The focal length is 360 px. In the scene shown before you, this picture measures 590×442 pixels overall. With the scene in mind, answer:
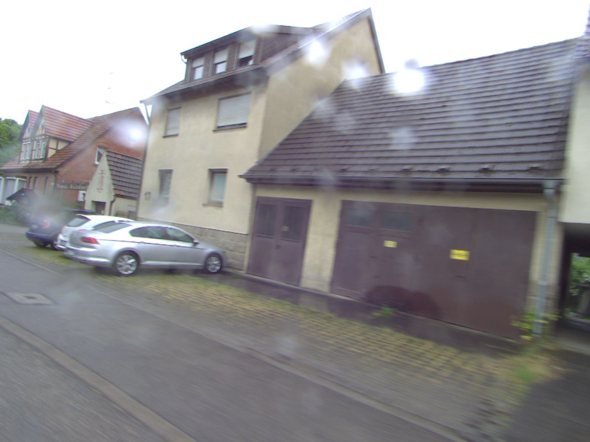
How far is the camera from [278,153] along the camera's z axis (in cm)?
1284

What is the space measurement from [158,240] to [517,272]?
8.88m

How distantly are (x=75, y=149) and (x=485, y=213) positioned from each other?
28538 millimetres

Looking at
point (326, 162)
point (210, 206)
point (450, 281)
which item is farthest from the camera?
point (210, 206)

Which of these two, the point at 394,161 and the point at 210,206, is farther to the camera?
the point at 210,206

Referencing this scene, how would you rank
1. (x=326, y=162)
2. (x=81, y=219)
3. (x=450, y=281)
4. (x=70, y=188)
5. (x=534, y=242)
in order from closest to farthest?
1. (x=534, y=242)
2. (x=450, y=281)
3. (x=326, y=162)
4. (x=81, y=219)
5. (x=70, y=188)

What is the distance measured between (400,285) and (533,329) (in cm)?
280

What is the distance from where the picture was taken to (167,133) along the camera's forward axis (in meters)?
16.9

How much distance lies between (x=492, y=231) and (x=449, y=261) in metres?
1.09

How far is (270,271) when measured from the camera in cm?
1174

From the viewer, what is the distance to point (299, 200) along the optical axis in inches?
448

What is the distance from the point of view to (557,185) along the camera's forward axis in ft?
22.5

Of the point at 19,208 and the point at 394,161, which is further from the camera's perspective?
the point at 19,208

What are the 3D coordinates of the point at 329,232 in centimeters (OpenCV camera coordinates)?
(100, 34, 1051)

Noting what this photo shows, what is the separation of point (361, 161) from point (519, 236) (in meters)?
4.28

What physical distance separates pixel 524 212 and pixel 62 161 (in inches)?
1107

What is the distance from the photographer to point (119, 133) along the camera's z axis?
93.8 ft

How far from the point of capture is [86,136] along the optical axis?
95.8 feet

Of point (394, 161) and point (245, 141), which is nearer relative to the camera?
point (394, 161)

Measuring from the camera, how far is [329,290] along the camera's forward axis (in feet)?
33.5

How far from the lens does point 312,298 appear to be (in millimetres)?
9794

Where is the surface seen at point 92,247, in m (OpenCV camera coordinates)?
(-5.05, 0.64, 8.99)

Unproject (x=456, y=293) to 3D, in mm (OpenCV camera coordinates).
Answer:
(3603, 1572, 8124)
